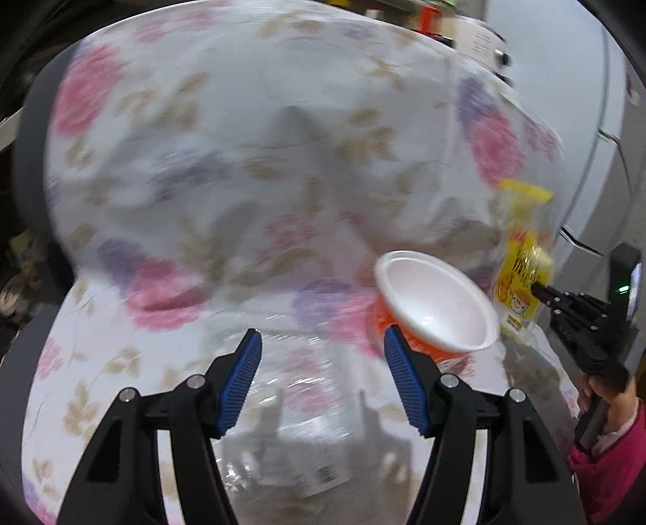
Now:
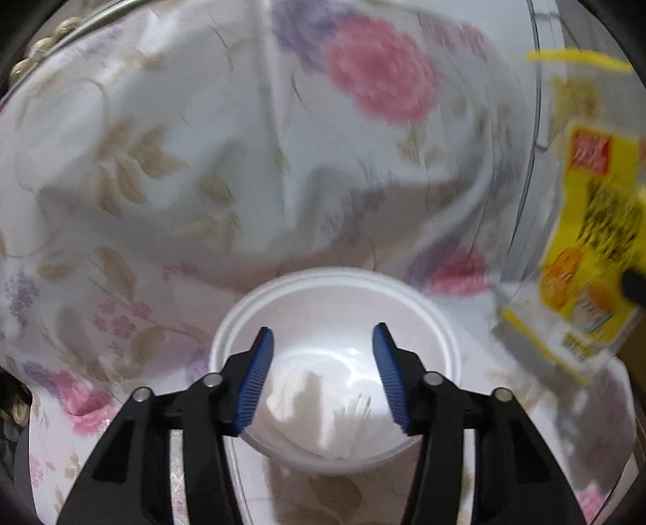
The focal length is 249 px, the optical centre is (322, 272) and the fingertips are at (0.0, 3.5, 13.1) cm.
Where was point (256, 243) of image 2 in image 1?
[405, 224]
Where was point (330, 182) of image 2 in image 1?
[453, 207]
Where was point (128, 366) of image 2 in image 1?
[256, 274]
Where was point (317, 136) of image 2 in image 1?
[457, 179]
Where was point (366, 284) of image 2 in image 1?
[455, 278]
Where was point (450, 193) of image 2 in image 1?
[499, 239]
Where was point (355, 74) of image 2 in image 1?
[482, 150]
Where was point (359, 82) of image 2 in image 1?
[482, 156]
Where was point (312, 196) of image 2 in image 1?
[442, 212]
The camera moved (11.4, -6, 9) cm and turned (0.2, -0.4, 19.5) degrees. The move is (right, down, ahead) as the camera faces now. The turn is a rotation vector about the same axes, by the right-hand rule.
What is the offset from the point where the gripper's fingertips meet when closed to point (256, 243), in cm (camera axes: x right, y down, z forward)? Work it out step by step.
Same point in image 1: (405, 224)
Lens distortion: small
Without the rotation = (405, 224) rotated by (-0.2, 0.4, -19.5) degrees = (386, 200)
Disparity in x = 386 - 256 = 130 px
Pixels from centre = 386 - 322 = 64 px
Depth = (focal length * move right - pixels from centre * move ahead) / disparity = (249 * 11.4 - 64 * 9) / 130 = (2838.6 - 576) / 130 = 2262.6 / 130 = 17.4 cm
Right of the camera = (x - centre x) * depth / focal length = (256 - 322) * 17.4 / 249 = -4.6 cm
Down from the camera = (y - centre y) * depth / focal length = (243 - 272) * 17.4 / 249 = -2.0 cm
Offset = (right, down, depth) - fingertips = (-4.6, -2.0, 17.4) - (0.0, 3.5, 13.1) = (-4.6, -5.5, 4.3) cm
If I closed now, would that point be between the fingertips? no
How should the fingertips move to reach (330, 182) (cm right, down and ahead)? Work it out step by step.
Same point in image 1: (453, 207)
Lens distortion: too large to triangulate
Estimated depth: about 16.3 cm
Right of the camera: about 0.5 cm
Down from the camera: about -6.2 cm
Offset = (right, down, depth) - fingertips = (0.5, -6.2, 16.3) - (0.0, 3.5, 13.1) = (0.5, -9.7, 3.2) cm
If I closed now, would that point be between the fingertips? no
